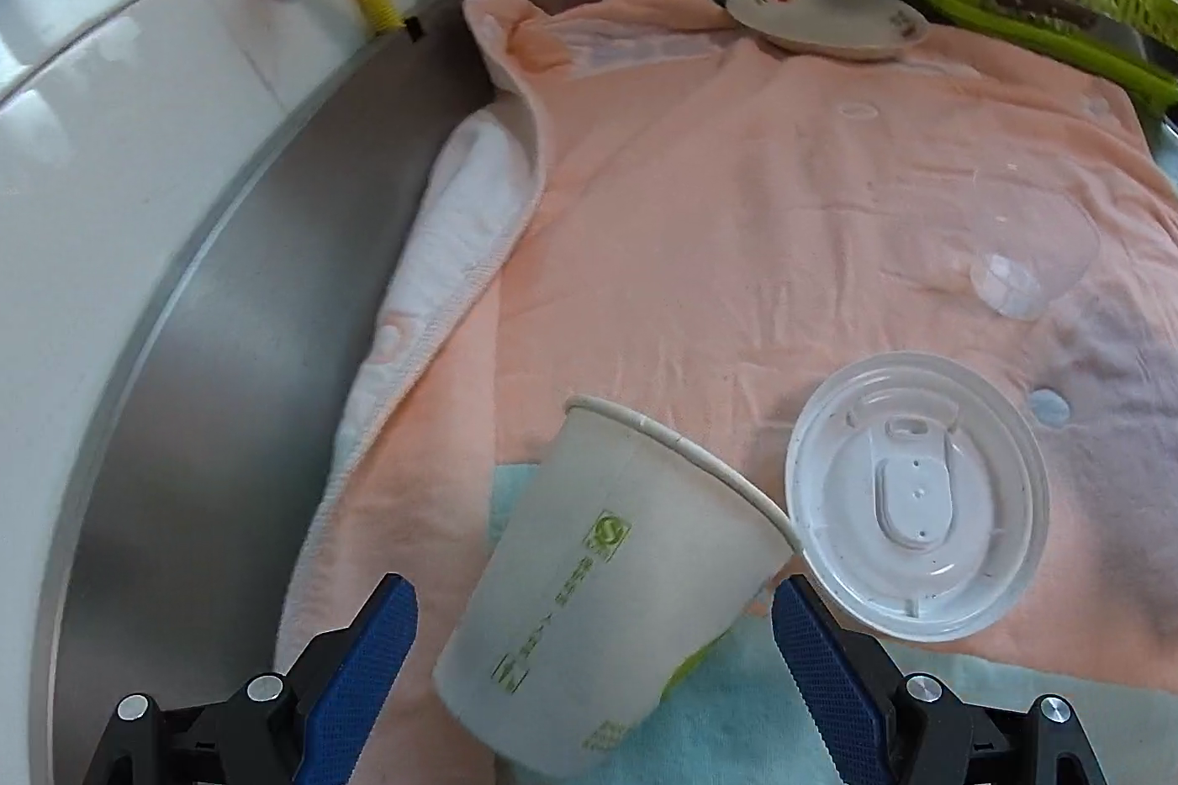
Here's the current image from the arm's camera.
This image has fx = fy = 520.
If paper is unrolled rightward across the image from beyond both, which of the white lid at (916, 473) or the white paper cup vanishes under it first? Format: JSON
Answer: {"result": "the white paper cup"}
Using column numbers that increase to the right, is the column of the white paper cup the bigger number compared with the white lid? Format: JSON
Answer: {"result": "no"}
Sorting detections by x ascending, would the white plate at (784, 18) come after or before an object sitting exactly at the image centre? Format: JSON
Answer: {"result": "after"}
